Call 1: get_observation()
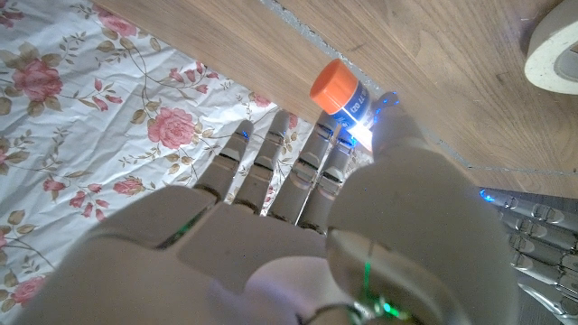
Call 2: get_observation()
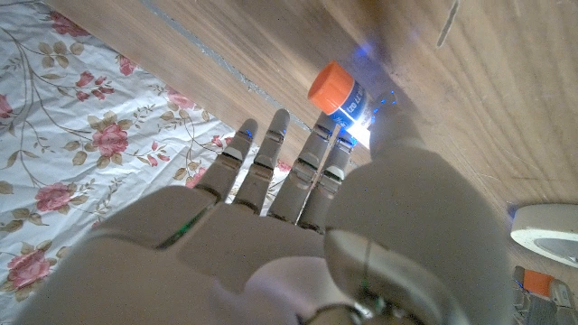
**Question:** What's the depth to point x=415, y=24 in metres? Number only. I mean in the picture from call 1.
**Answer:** 0.200

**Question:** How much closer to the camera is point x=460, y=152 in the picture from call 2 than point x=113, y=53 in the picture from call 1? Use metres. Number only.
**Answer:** 0.181

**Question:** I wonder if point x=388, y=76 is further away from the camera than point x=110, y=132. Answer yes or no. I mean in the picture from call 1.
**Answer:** no

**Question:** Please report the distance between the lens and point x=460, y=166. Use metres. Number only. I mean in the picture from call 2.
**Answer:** 0.197

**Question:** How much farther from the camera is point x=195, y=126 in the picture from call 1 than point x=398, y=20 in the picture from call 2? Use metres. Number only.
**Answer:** 0.325

